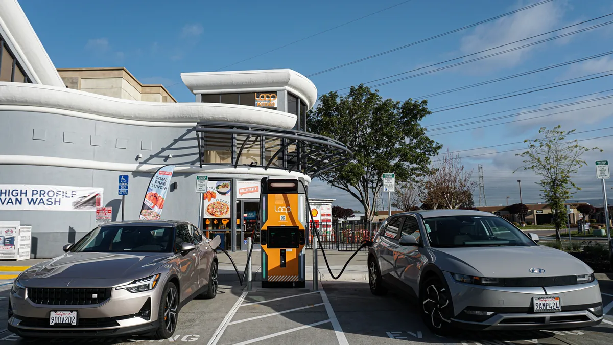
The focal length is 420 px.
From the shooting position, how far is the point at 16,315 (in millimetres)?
4871

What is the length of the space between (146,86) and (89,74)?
3968 millimetres

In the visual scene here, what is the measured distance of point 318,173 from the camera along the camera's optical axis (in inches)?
837

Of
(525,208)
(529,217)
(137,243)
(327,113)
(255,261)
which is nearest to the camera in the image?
(137,243)

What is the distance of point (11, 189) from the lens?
49.1ft

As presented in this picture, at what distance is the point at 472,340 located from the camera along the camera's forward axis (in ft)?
17.4

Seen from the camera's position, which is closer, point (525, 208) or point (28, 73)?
point (28, 73)

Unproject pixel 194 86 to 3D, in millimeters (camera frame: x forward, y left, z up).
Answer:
(19953, 5320, 4115)

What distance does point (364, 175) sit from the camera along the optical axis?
93.2ft

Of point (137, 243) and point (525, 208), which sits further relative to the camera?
point (525, 208)

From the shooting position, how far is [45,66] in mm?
20000

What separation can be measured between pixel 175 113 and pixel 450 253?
14.4 metres

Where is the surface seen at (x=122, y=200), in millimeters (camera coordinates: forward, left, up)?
(15547, 6839, -1043)

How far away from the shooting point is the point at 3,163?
15023 mm

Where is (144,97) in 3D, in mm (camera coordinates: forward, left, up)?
(31594, 12202, 5629)

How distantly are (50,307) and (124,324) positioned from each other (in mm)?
836

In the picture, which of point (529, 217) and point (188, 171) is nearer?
point (188, 171)

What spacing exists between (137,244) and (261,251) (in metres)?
3.20

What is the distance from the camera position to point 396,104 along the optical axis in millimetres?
28062

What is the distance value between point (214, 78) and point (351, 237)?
385 inches

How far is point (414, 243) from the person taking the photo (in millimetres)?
6250

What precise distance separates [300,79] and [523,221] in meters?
53.2

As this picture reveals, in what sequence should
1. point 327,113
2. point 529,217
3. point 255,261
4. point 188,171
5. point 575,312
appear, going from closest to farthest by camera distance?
point 575,312
point 255,261
point 188,171
point 327,113
point 529,217
